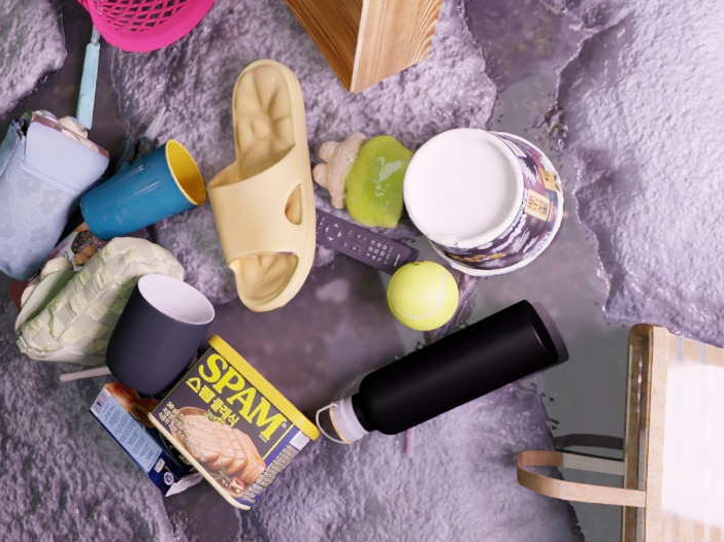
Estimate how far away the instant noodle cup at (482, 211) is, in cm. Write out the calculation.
Opposite edges: (404, 202), (563, 202)
Actual span ≈ 14.4 cm
Span in the image = 563 − 404 = 159 px
Focal length ≈ 950 px
Depth = focal length × actual span / span in the image = 950 × 14.4 / 159 = 86.0 cm
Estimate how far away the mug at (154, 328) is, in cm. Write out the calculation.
Opposite edges: (183, 281), (130, 388)
Actual span ≈ 12.3 cm
Span in the image = √((183 − 130)² + (388 − 281)²) = 119 px
Depth = focal length × actual span / span in the image = 950 × 12.3 / 119 = 98.2 cm
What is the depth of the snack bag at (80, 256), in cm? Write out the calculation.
Opposite edges: (13, 303), (92, 234)
Actual span ≈ 12.3 cm
Span in the image = √((92 − 13)² + (303 − 234)²) = 105 px
Depth = focal length × actual span / span in the image = 950 × 12.3 / 105 = 111.3 cm
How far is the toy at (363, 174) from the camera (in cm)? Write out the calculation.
Opposite edges: (313, 175), (404, 175)
Actual span ≈ 9.1 cm
Span in the image = 404 − 313 = 91 px
Depth = focal length × actual span / span in the image = 950 × 9.1 / 91 = 95.0 cm
